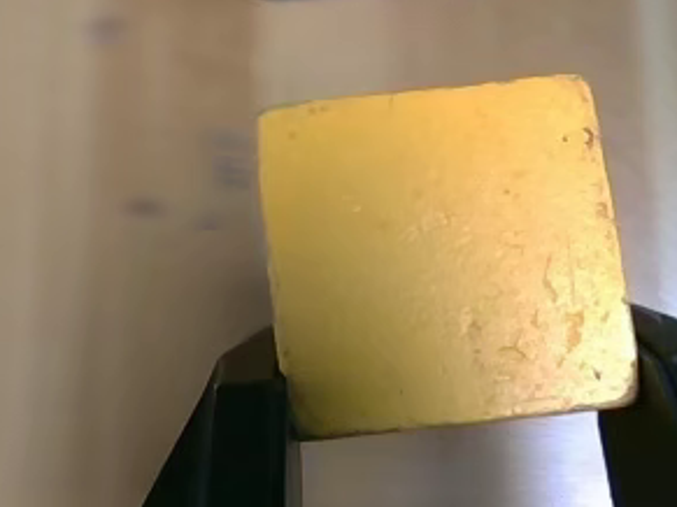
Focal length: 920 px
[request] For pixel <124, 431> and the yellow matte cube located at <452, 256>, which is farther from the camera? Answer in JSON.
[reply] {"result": "pixel <124, 431>"}
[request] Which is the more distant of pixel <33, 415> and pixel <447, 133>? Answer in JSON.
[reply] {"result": "pixel <33, 415>"}
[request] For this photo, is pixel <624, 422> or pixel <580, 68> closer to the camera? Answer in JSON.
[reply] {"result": "pixel <624, 422>"}
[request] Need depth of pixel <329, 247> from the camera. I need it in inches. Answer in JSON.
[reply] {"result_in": 4.4}
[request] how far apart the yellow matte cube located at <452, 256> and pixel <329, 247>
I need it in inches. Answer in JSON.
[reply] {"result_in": 0.6}
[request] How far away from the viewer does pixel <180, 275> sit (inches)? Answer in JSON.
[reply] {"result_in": 7.8}
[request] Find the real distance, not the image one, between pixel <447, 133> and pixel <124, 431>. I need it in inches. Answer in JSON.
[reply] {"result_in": 4.3}
